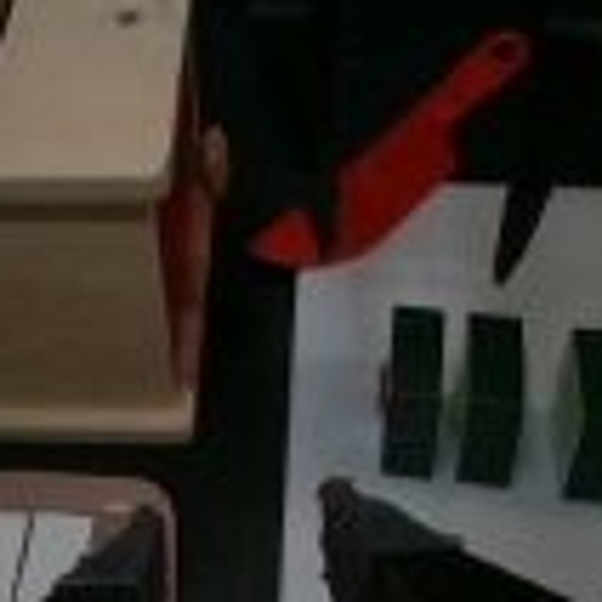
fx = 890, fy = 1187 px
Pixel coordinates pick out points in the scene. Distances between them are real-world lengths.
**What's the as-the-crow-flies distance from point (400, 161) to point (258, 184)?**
6.9 cm or so.

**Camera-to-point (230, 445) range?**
It's 35.1 cm away.

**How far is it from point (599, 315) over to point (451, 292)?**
Best guess: 6.1 cm.

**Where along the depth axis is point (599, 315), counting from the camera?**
Estimated at 38.6 cm.

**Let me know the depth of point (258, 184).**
It's roughly 43.8 cm from the lens.

